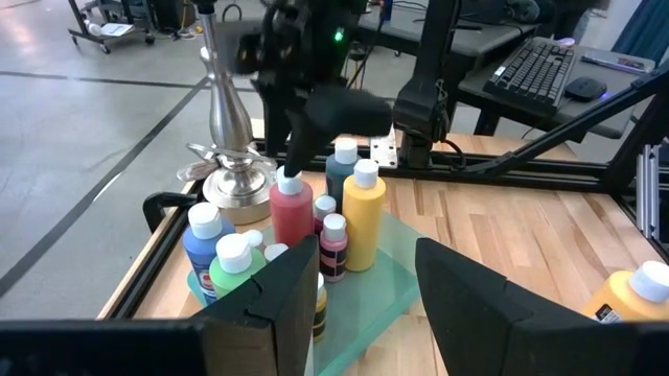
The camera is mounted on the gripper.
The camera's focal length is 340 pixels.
Prompt: Does the yellow bottle at pixel (363, 184) have a width larger than 6 centimetres?
[a] No
[b] Yes
Response: [a] No

Prompt: Estimate the distance from the camera to the pink bottle at pixel (291, 193).
[a] 20.2 centimetres
[b] 68.8 centimetres
[c] 127.0 centimetres
[d] 37.3 centimetres
Response: [d] 37.3 centimetres

Prompt: How long would a straight line from the pink bottle at pixel (291, 193) to the yellow bottle at pixel (363, 184) be?
[a] 4.1 centimetres
[b] 8.1 centimetres
[c] 15.9 centimetres
Response: [b] 8.1 centimetres

